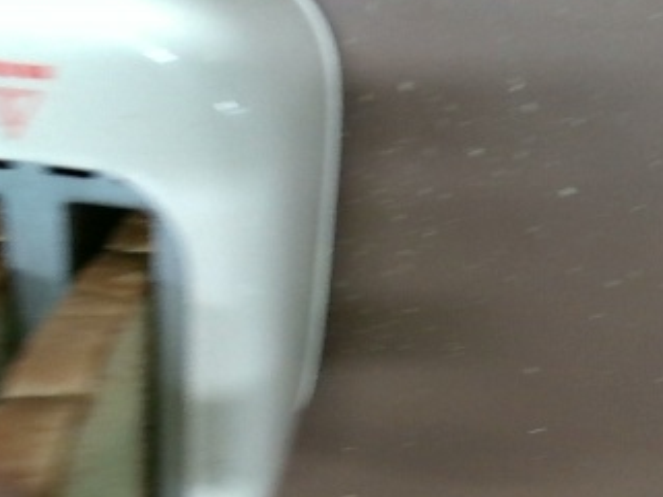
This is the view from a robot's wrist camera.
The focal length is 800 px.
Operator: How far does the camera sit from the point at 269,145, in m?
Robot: 0.220 m
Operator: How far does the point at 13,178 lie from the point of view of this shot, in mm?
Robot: 220 mm
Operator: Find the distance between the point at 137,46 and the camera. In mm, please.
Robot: 204 mm
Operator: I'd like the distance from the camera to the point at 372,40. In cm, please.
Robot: 35.2 cm
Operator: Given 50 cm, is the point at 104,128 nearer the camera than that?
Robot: yes
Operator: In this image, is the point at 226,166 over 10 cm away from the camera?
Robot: yes
